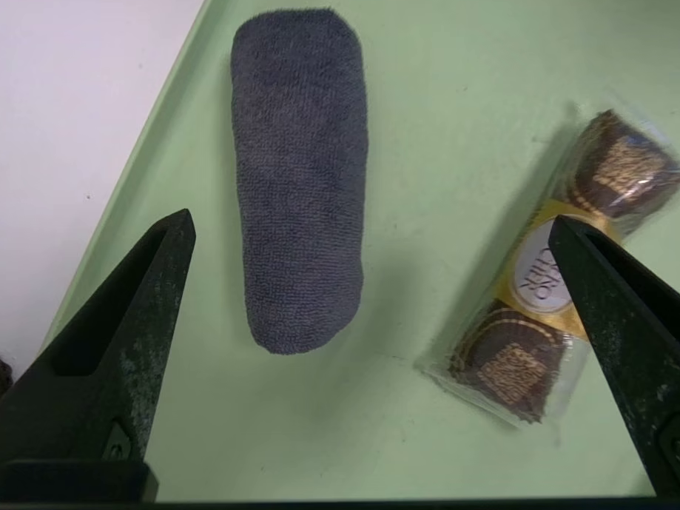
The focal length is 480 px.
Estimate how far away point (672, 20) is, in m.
0.193
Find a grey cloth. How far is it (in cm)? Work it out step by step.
Position in the image: (299, 98)
Opposite edges: (294, 10), (310, 349)
Apparent size = √((310 − 294)² + (349 − 10)²) = 339 px
Real size ≈ 12.2 cm
Depth = focal length × real size / apparent size = 480 × 12.2 / 339 = 17.3 cm
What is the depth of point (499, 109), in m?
0.203
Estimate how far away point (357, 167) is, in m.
0.177
